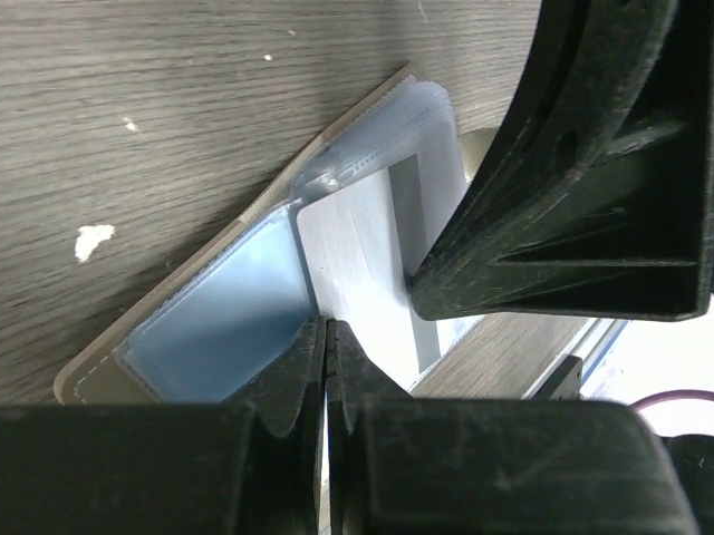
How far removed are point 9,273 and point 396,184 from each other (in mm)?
106

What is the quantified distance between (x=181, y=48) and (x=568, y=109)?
0.289 feet

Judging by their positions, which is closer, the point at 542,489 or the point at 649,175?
the point at 542,489

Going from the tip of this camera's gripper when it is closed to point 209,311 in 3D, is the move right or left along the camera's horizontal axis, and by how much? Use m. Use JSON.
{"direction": "left", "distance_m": 0.029}

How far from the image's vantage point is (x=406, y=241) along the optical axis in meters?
0.16

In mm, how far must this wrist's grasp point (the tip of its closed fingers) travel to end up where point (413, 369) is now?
48

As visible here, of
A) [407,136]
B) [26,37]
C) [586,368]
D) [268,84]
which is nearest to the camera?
[26,37]

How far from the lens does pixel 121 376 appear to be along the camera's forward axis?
11.4 cm

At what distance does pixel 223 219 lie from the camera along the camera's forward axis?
0.13 meters

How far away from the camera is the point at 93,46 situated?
9.8 cm

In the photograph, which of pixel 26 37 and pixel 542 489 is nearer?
pixel 542 489

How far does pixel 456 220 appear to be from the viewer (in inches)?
5.67

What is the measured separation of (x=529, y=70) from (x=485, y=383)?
0.687 ft

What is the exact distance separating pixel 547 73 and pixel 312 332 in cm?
8.3

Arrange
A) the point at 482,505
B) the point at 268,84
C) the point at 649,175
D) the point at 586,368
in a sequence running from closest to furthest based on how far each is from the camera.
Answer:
the point at 482,505 < the point at 649,175 < the point at 268,84 < the point at 586,368

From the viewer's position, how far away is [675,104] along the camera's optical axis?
90 mm

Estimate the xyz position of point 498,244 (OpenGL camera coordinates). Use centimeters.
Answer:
(3.7, 0.6, -12.8)

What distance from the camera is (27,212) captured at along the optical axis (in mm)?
94

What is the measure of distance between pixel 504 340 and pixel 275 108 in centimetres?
21.8

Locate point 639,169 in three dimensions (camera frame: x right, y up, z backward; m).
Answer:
(0.062, 0.021, -0.109)

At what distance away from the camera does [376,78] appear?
0.546 ft

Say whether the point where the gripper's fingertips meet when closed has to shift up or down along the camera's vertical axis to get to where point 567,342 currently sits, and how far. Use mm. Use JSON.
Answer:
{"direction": "down", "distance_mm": 42}

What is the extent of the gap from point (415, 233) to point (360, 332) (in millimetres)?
38

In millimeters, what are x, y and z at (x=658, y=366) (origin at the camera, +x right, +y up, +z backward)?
(355, -116, -581)

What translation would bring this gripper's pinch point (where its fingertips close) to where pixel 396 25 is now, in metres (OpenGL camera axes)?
(0.024, 0.104, -0.020)

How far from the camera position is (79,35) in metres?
0.10

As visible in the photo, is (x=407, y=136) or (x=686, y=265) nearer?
(x=686, y=265)
